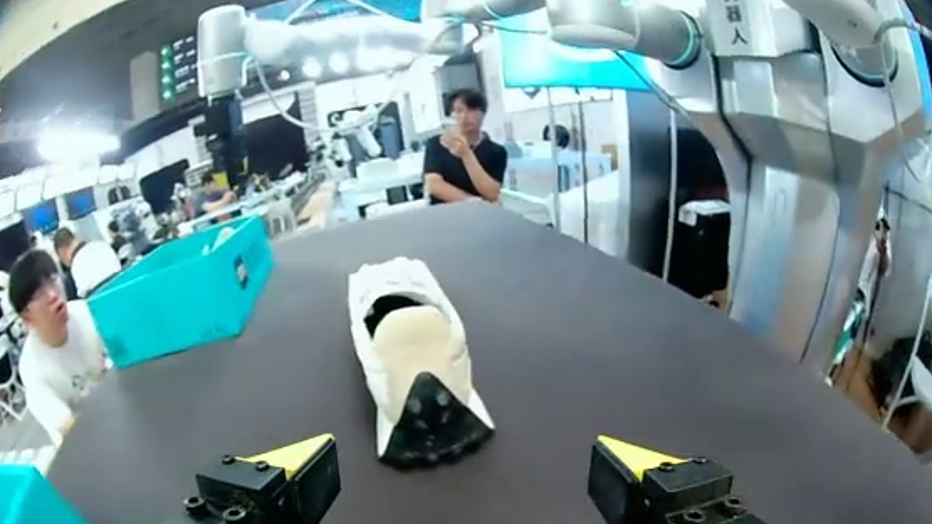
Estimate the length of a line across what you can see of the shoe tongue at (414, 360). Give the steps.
Physical size ≈ 5.5 cm
Opposite edges: (383, 366), (464, 352)
Size in pixels = √((464 − 383)² + (366 − 352)²) = 82 px
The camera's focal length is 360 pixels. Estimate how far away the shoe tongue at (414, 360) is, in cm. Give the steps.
Depth = focal length × physical size ÷ size in pixels = 360 × 5.5 ÷ 82 = 24.1 cm
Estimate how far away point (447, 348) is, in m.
0.23
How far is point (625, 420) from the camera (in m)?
0.27
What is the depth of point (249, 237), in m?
0.60
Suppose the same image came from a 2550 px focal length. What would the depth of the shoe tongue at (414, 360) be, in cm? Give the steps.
Depth = focal length × physical size ÷ size in pixels = 2550 × 5.5 ÷ 82 = 171.0 cm
